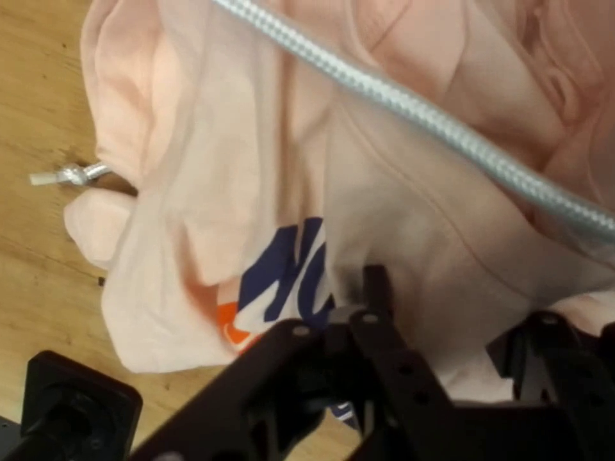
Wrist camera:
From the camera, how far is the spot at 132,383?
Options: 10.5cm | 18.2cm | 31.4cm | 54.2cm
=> 31.4cm
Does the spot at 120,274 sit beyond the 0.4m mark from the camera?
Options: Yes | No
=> No
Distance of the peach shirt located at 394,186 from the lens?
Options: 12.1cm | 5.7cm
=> 12.1cm
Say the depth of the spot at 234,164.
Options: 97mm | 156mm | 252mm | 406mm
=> 156mm
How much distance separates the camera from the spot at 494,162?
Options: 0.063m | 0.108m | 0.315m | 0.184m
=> 0.108m
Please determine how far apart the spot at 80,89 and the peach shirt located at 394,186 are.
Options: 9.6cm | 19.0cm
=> 19.0cm
